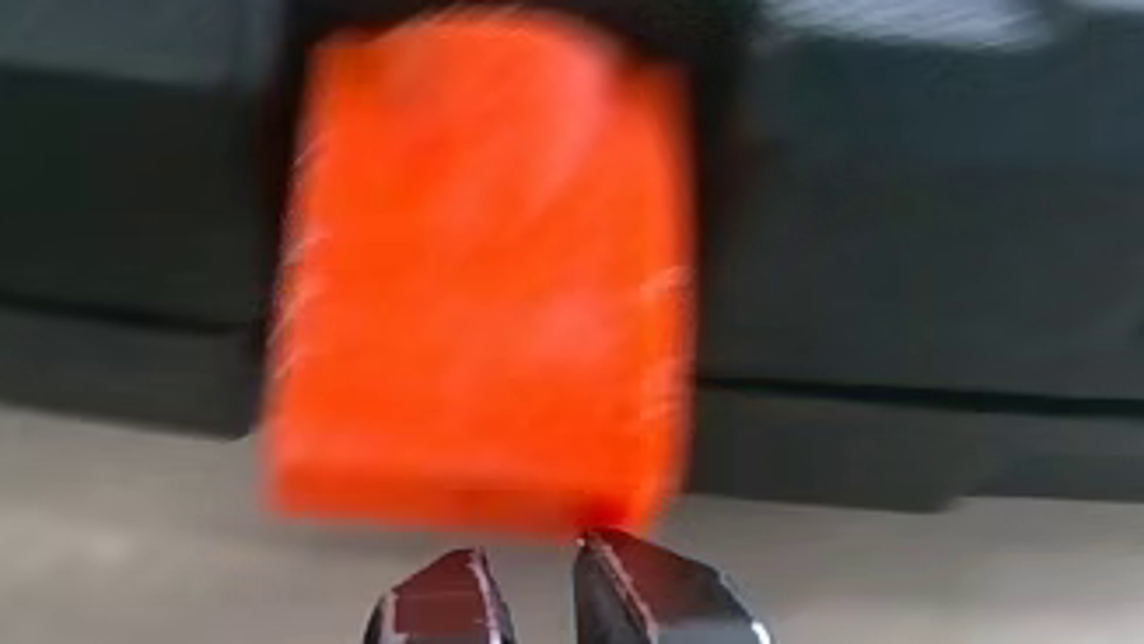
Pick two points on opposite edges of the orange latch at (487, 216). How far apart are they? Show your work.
True size ≈ 3.8 cm
Opposite edges: (467, 529), (501, 8)
Size in pixels = √((501 - 467)² + (529 - 8)²) = 522 px
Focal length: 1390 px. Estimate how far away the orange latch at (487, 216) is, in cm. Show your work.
Depth = focal length · true size / size in pixels = 1390 · 3.8 / 522 = 10.1 cm
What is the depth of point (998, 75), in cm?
9.8
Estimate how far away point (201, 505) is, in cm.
13.6
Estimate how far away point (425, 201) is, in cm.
9.8
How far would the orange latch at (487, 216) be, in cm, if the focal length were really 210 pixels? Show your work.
Depth = focal length · true size / size in pixels = 210 · 3.8 / 522 = 1.5 cm
